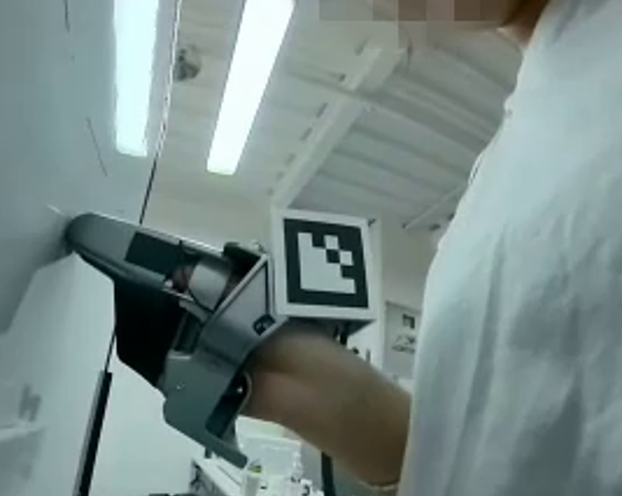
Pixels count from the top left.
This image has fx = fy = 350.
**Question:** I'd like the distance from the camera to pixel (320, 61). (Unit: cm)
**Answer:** 200.6 cm.

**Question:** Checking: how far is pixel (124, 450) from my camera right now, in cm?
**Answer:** 177.5 cm.

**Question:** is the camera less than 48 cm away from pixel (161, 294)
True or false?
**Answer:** True.

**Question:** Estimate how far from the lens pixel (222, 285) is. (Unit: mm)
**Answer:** 207 mm.

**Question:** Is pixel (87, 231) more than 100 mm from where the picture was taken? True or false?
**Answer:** True.

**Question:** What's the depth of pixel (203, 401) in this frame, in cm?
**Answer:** 19.0 cm.

